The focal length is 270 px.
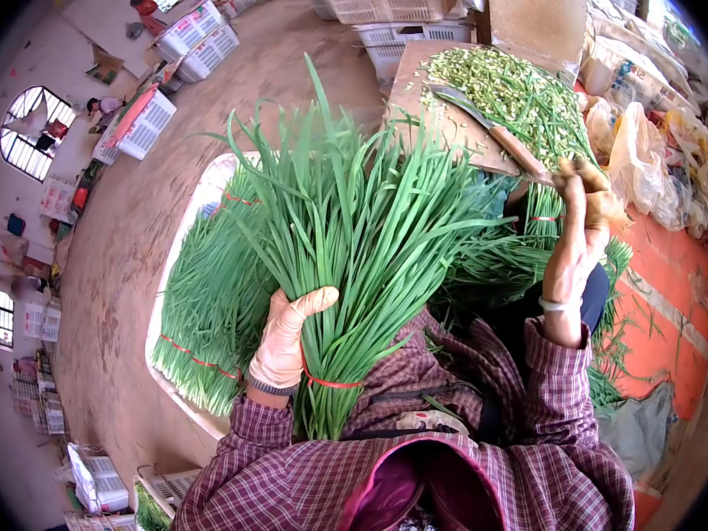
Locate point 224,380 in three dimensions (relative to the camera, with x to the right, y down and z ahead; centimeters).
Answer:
(-29.2, 25.8, 52.4)

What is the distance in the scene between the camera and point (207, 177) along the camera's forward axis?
711mm

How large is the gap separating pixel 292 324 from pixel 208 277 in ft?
1.157

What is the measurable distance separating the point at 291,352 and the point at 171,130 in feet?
7.175

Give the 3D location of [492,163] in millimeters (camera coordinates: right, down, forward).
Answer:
(239, -175, 401)

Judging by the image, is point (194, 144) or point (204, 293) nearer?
point (204, 293)

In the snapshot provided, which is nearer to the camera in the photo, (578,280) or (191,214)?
(578,280)

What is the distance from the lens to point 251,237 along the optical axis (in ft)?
1.028

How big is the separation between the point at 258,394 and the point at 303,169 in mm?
268

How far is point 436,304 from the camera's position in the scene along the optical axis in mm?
699

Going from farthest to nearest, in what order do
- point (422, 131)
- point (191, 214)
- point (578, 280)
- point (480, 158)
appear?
1. point (191, 214)
2. point (480, 158)
3. point (422, 131)
4. point (578, 280)

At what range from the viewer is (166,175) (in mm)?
1421

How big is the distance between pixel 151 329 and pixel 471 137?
0.903 m

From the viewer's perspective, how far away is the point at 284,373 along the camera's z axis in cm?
28.8

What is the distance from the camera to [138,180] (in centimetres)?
166.7

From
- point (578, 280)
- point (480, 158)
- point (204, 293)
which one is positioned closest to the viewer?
point (578, 280)

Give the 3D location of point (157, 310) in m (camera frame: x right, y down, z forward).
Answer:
(-0.557, 0.127, 0.618)

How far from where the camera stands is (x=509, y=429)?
0.940 feet

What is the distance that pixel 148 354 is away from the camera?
57.9cm

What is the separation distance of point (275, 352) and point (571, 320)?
0.317 meters

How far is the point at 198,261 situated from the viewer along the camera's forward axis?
0.582 meters

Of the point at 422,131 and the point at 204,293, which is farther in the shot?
the point at 204,293

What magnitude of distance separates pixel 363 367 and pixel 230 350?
324 mm
